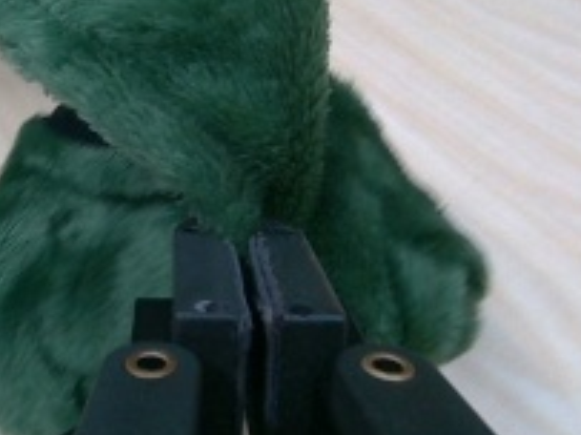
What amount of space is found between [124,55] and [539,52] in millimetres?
243

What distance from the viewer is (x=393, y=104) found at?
26.8 cm

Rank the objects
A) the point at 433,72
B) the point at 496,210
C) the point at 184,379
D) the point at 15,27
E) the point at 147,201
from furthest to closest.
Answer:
the point at 433,72 → the point at 496,210 → the point at 147,201 → the point at 15,27 → the point at 184,379

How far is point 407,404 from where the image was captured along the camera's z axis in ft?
0.216

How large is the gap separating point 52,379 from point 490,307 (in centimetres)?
14.1

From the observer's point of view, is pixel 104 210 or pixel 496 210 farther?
pixel 496 210

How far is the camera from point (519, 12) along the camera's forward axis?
0.308 meters

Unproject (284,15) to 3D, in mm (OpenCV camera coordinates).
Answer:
(-1, -30, 93)

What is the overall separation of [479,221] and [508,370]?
5.5 cm

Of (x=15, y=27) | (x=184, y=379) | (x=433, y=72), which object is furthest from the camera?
(x=433, y=72)

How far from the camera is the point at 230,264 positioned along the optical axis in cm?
8.7

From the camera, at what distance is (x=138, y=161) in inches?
3.70

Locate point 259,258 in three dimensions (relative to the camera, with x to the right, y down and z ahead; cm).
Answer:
(-0.5, 0.6, 9.0)

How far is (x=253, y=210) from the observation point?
0.323 ft

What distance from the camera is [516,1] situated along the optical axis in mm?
313

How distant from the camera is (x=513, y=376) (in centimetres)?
19.9

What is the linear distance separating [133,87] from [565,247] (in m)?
0.181

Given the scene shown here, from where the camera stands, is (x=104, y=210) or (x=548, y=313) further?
(x=548, y=313)

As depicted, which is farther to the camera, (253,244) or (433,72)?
(433,72)

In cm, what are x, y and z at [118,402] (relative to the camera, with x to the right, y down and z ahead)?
(-1.7, 1.8, 6.0)

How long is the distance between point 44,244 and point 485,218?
0.159m

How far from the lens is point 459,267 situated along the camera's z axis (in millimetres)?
142

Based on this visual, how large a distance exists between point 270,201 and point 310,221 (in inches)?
0.83
